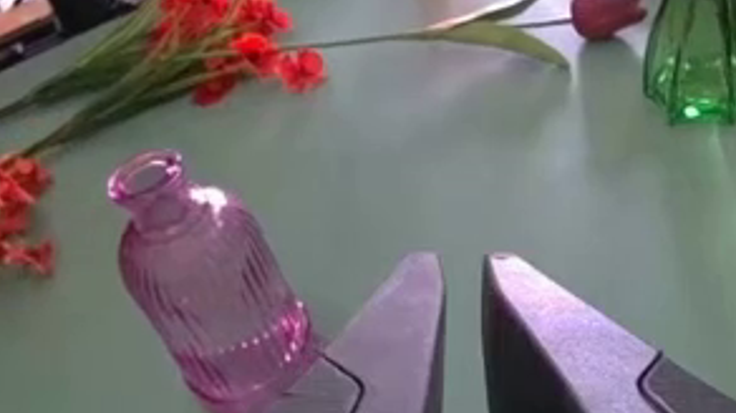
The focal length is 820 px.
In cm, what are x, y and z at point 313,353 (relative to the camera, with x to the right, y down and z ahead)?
(-2.5, 6.8, 39.0)

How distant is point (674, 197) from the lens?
1.316 feet

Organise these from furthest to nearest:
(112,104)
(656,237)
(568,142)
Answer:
1. (112,104)
2. (568,142)
3. (656,237)

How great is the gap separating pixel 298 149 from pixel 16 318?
187 mm

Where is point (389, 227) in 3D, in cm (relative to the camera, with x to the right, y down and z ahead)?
(1.2, 1.1, 43.9)

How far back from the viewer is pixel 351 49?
1.909 ft

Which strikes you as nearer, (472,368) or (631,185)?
(472,368)

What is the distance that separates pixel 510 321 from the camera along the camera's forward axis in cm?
8.7

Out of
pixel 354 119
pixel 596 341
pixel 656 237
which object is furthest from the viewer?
pixel 354 119

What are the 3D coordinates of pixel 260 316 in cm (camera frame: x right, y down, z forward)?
(-4.5, 4.6, 35.5)

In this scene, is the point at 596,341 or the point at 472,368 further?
the point at 472,368

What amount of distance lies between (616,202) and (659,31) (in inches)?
4.04

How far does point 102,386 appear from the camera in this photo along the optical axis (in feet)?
1.349

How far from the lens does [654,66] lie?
1.462ft

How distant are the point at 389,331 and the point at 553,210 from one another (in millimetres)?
349

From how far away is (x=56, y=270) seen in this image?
486 mm

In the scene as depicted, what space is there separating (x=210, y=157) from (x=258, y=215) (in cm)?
7.6

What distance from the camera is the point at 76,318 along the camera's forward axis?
452 mm

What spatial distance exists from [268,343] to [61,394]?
12.4 centimetres

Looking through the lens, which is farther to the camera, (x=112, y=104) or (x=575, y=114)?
(x=112, y=104)

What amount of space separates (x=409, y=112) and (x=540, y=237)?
14.1cm

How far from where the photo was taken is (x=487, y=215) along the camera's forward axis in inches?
16.79

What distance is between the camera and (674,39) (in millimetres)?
426
